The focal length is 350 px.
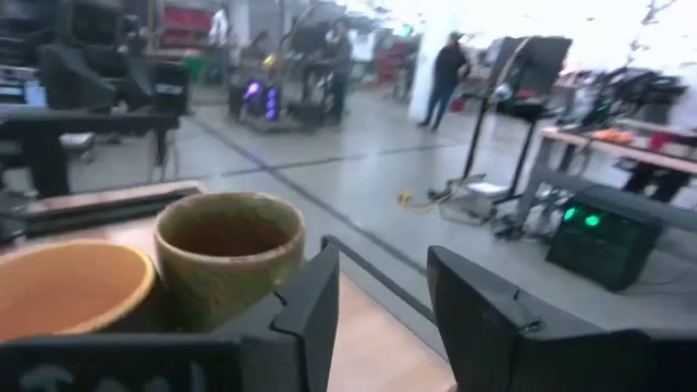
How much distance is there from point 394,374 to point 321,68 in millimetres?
4885

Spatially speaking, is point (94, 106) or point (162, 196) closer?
point (94, 106)

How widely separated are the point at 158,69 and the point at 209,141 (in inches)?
167.59

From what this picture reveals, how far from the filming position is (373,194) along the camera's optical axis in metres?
3.393

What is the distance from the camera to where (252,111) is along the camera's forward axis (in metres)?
4.758

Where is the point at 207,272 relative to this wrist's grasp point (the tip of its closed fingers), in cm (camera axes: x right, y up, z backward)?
(-9.5, -2.6, -10.0)

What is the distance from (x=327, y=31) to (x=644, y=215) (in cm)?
407.4

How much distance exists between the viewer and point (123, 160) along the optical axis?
11.045 feet

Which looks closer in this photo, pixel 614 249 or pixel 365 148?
pixel 614 249

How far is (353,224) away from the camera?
2808 mm

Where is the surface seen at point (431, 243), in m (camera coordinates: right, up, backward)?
(0.611, -0.339, -2.634)

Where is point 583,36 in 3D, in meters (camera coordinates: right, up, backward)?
(2.650, 1.833, -3.971)

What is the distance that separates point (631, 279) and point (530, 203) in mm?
864

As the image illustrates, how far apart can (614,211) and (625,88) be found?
115.5 cm

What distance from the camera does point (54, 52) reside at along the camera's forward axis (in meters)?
0.323

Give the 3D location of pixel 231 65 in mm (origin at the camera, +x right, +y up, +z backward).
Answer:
(-1685, 1879, -5013)

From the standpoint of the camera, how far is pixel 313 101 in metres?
4.854

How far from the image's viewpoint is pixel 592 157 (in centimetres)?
287.8

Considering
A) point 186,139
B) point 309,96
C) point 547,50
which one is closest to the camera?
point 547,50

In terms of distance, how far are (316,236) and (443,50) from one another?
11.735 ft

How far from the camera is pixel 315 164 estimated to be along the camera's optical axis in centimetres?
404.0

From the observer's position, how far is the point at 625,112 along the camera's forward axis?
266.0 cm

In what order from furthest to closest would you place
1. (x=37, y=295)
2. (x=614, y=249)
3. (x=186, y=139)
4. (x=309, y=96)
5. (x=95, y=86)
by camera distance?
(x=309, y=96), (x=186, y=139), (x=614, y=249), (x=95, y=86), (x=37, y=295)

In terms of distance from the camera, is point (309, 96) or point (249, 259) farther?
point (309, 96)

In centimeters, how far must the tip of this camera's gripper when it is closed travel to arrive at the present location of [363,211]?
291.0

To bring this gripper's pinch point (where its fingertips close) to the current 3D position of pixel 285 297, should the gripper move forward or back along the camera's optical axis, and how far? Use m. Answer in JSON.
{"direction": "back", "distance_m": 0.038}

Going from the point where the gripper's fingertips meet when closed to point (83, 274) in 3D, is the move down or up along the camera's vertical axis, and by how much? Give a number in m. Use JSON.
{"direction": "down", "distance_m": 0.029}
